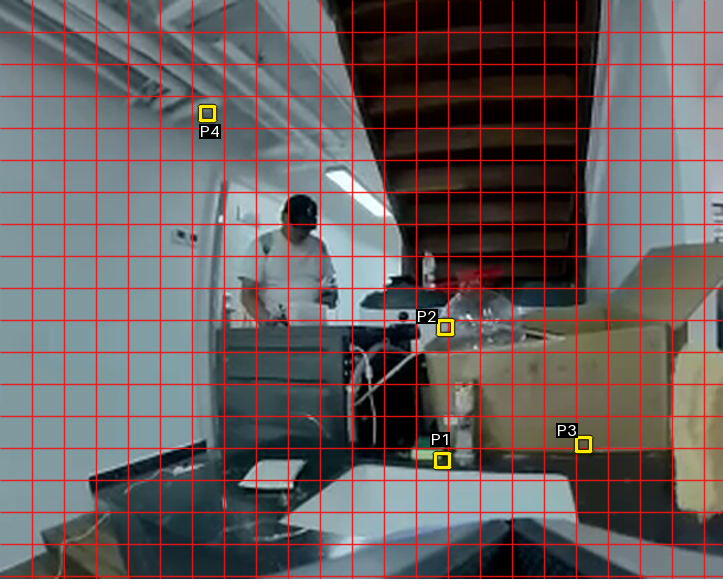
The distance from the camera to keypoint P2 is 37.2 inches.
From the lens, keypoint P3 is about 23.8 inches away.
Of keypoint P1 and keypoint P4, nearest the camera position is keypoint P1.
